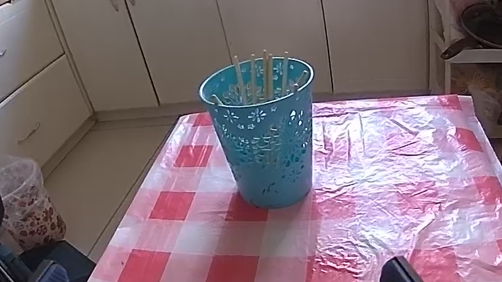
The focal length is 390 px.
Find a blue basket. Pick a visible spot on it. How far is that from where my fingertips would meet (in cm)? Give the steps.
Where the fingertips would meet: at (228, 263), depth ≈ 12.9 cm
Blue basket: at (264, 140), depth ≈ 41.6 cm
Ahead = object depth - fingertip depth = 41.6 - 12.9 = 28.7 cm
Right of the fingertips ≈ 4.1 cm
Down from the fingertips ≈ -5.5 cm
Distance = sqrt(ahead^2 + right^2 + down^2) = sqrt(28.7^2 + 4.1^2 + (-5.5)^2) = 29.5 cm
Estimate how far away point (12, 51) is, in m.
1.284
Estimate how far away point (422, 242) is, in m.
0.376
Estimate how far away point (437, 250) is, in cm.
36.0
